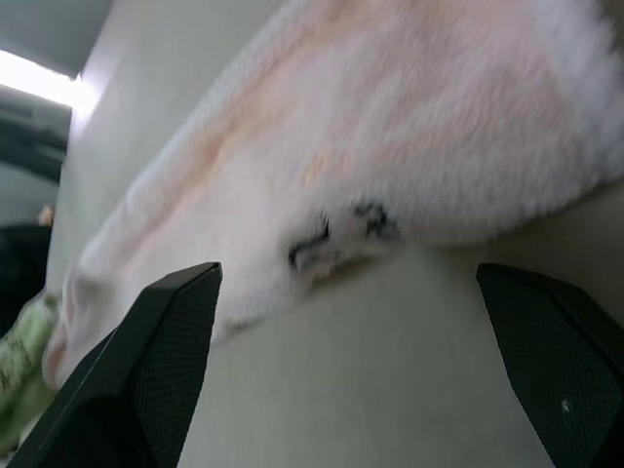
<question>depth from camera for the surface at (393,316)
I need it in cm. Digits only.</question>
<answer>12.2</answer>
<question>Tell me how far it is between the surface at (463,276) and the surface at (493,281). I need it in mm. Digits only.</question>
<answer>12</answer>
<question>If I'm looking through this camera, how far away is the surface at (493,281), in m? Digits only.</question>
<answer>0.088</answer>
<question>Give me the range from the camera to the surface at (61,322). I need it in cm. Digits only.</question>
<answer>35.9</answer>
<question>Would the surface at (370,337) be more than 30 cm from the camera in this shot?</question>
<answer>no</answer>
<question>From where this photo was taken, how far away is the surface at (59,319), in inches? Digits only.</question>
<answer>14.2</answer>
